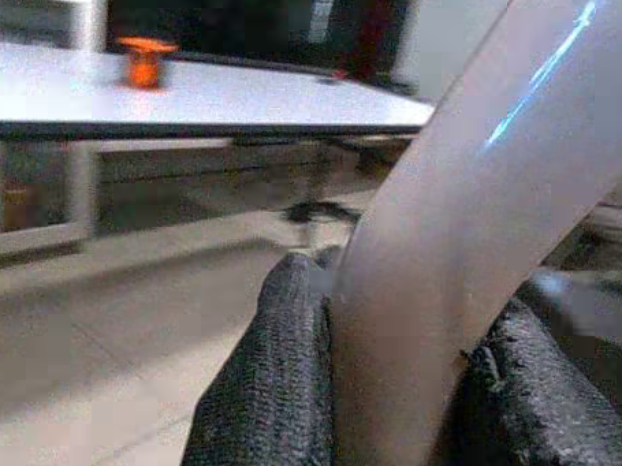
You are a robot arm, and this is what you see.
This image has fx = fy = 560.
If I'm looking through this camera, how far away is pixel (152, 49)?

37.9 inches from the camera.

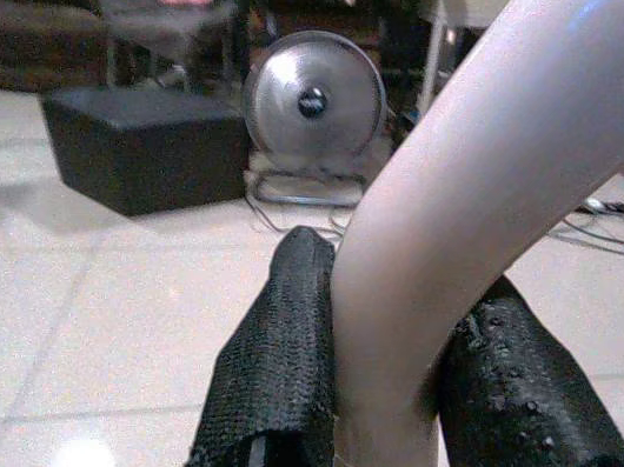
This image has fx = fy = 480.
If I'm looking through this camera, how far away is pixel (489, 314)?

2.6 inches from the camera.

